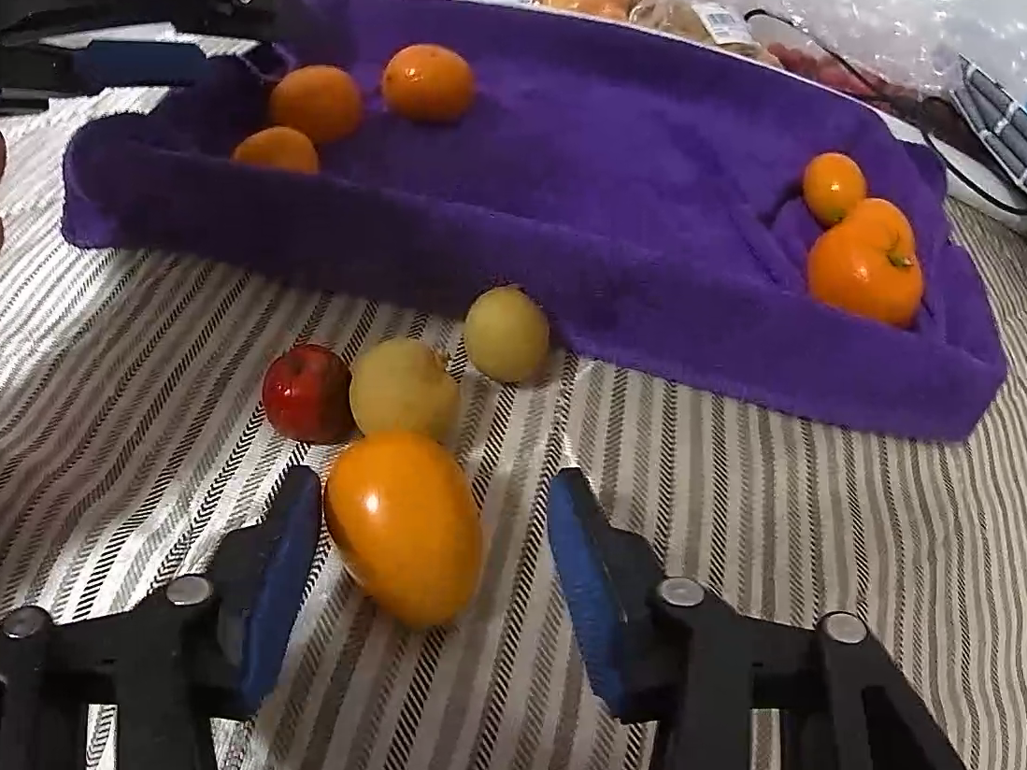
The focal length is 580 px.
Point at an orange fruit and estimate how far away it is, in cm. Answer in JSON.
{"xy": [400, 506], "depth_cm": 10.4}
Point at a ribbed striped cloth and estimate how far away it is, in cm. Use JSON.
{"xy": [457, 767], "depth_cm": 9.3}
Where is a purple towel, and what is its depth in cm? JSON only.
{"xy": [622, 172], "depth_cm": 22.7}
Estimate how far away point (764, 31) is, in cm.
32.0
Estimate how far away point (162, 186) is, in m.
0.18
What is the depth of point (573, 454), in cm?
14.5
